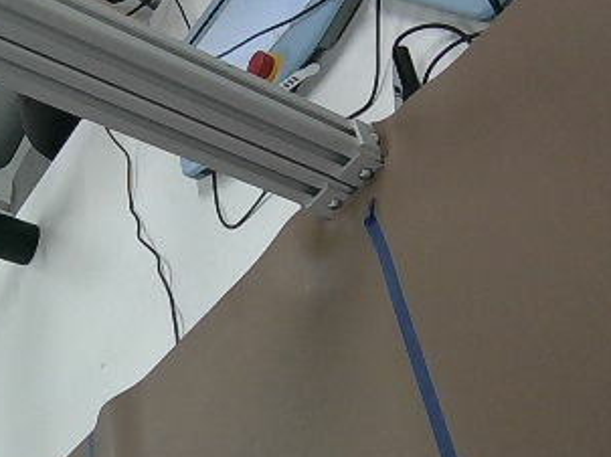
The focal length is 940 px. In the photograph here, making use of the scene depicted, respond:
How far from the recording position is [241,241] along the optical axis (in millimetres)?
966

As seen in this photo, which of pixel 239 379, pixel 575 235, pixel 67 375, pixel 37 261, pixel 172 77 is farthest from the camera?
pixel 37 261

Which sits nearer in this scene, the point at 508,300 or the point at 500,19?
the point at 508,300

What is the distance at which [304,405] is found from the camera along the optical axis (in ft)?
2.066

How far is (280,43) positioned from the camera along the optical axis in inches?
37.46

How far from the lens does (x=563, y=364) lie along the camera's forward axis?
1.575ft

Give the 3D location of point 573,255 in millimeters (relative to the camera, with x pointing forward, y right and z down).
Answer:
(495, 136, 14)

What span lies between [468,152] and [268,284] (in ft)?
0.658

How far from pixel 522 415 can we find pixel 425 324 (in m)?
0.093

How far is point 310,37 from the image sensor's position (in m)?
0.915

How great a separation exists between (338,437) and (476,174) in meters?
0.183

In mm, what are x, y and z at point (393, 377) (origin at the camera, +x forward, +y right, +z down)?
(572, 52, 90)

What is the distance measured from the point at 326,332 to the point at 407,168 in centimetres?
12.1

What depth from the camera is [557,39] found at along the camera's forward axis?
551 mm

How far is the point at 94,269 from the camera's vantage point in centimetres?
124.6

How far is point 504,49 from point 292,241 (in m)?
0.208

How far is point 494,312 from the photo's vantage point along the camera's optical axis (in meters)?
0.525

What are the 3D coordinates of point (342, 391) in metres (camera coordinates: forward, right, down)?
(0.603, 0.024, 0.104)

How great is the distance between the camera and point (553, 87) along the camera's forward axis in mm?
542

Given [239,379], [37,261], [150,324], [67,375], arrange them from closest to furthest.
[239,379] → [150,324] → [67,375] → [37,261]

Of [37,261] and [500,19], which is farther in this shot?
[37,261]

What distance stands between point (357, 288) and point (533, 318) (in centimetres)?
14.6

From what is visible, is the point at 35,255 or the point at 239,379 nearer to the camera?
the point at 239,379
